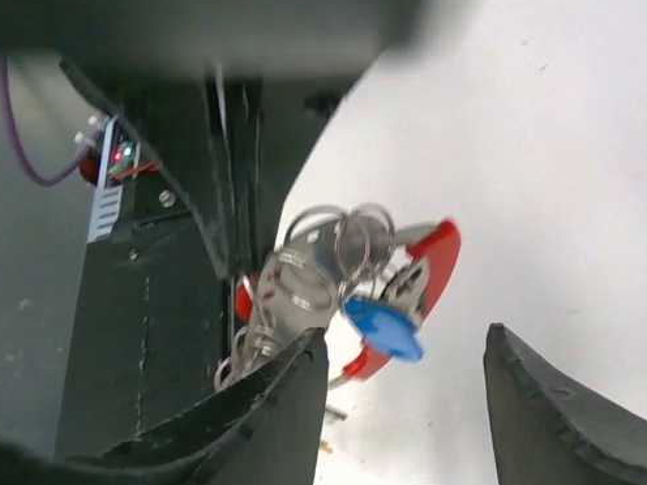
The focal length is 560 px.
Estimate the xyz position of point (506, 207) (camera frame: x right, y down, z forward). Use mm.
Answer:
(140, -26, 416)

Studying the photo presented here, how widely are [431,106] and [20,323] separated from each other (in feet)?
1.292

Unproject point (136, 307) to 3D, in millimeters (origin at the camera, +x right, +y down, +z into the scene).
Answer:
(-147, 53, 477)

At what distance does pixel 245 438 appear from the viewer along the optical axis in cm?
7.9

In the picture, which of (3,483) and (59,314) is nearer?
(3,483)

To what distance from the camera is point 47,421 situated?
17.74 inches

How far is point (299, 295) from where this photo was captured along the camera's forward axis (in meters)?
0.172

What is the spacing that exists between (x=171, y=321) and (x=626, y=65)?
1.401 feet

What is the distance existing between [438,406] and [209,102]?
298mm

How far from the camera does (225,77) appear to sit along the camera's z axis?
0.105m

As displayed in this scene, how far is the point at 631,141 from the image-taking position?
16.13 inches

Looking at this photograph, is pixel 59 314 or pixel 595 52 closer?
pixel 595 52

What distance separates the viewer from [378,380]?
379 mm

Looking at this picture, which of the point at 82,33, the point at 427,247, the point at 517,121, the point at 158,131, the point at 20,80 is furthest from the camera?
the point at 20,80

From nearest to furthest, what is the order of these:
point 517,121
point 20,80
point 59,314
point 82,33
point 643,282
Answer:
point 82,33 → point 643,282 → point 517,121 → point 59,314 → point 20,80

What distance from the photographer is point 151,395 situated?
1.415ft

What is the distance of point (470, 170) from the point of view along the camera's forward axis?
1.453 feet

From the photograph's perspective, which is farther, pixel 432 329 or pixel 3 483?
pixel 432 329

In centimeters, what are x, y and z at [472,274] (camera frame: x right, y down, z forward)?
(10.8, 2.3, 39.7)

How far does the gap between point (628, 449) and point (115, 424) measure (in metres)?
0.423

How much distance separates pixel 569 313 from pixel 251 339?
25.9 cm

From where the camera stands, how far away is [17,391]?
0.475 m

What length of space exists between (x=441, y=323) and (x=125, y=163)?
34.2cm
